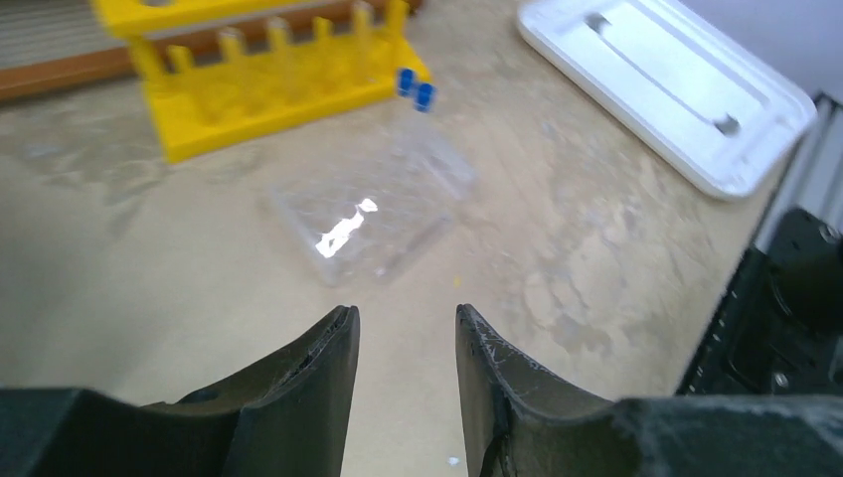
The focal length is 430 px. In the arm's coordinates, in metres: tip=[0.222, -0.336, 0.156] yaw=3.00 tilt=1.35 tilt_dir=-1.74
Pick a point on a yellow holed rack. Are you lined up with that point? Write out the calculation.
Yellow holed rack: at (221, 103)
Where the gripper would land, going straight down: (382, 389)
Offset right in the picture ≈ -0.141 m
Offset up in the picture ≈ 0.208 m
Picture right, in the arm's axes = (cos(yaw), sin(yaw)) = (cos(3.00), sin(3.00)) = (-0.990, 0.141)
Picture up, in the arm's axes = (-sin(yaw), cos(yaw)) = (-0.141, -0.990)
Move = offset right × picture right + offset up × picture up = -0.141 × (-0.990, 0.141) + 0.208 × (-0.141, -0.990) = (0.110, -0.226) m
Target = tip + move = (0.222, -0.336) + (0.110, -0.226) = (0.332, -0.562) m
Length of the move = √(0.110² + (-0.226)²) = 0.251 m
Lined up (within 0.02 m)? 0.251 ≥ 0.02, so no
